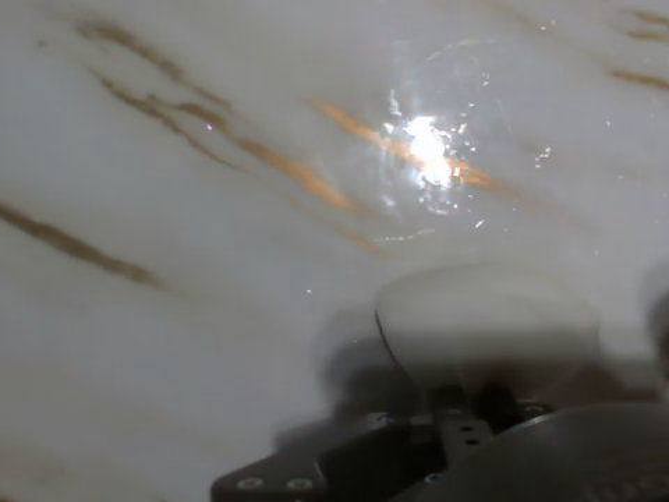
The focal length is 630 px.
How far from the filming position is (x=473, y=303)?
0.203 m

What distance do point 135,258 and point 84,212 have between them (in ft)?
0.081

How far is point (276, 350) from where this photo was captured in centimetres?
22.4

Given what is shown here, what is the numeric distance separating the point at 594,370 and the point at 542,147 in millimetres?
78

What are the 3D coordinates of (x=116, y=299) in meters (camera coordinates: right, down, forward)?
(-0.077, 0.017, 0.229)

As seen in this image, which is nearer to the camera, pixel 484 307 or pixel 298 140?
pixel 484 307

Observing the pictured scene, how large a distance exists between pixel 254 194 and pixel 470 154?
0.253 feet

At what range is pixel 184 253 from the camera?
22.7cm

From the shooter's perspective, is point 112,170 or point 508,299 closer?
point 508,299

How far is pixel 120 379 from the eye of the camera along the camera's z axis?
0.229 metres

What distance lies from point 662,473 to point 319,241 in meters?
0.155

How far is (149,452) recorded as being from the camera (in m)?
0.228

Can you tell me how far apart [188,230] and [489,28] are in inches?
4.99

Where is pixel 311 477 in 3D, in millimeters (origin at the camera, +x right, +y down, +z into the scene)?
(-4, 40, 111)

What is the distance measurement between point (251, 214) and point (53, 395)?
0.096 meters

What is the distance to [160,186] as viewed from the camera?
8.95 inches

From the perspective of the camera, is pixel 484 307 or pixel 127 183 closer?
pixel 484 307

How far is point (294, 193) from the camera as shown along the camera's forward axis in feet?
0.732

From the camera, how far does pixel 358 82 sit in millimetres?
221

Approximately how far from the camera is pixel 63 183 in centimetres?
23.0

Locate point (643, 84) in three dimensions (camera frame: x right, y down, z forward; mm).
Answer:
(106, -57, 212)
